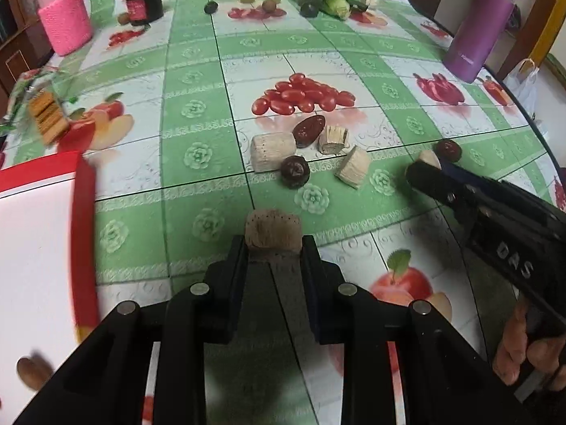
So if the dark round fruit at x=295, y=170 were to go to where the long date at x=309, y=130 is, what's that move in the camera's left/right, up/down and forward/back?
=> right by 0.012 m, up by 0.029 m, forward by 0.029 m
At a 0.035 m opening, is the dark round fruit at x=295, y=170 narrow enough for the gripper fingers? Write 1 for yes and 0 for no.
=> 1
